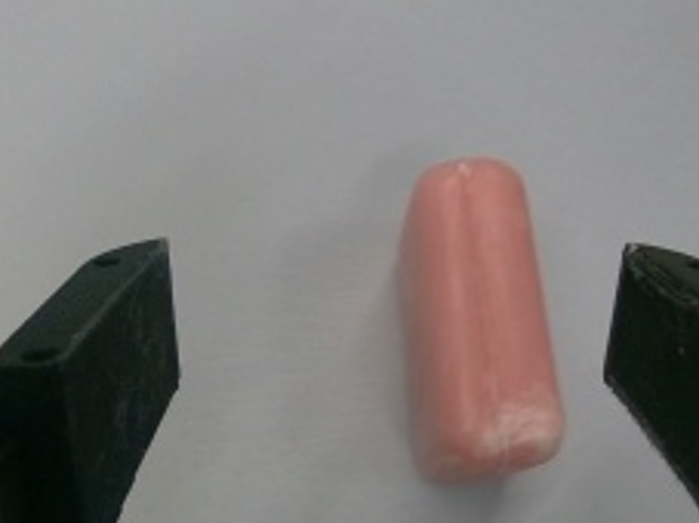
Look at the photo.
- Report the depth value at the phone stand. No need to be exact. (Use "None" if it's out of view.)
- None
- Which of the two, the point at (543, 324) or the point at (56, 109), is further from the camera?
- the point at (56, 109)
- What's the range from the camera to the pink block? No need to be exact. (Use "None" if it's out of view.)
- about 15 cm
